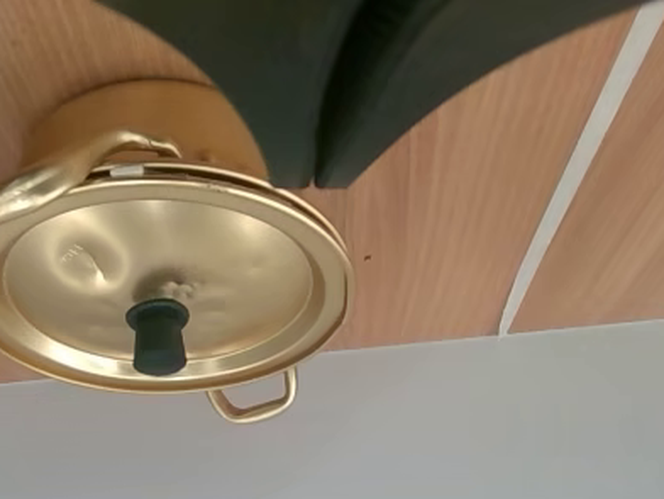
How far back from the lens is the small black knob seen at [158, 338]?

Approximately 27.3 centimetres.

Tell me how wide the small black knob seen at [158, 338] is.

It's about 2.1 centimetres across.

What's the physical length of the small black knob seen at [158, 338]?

3.2 centimetres, roughly.

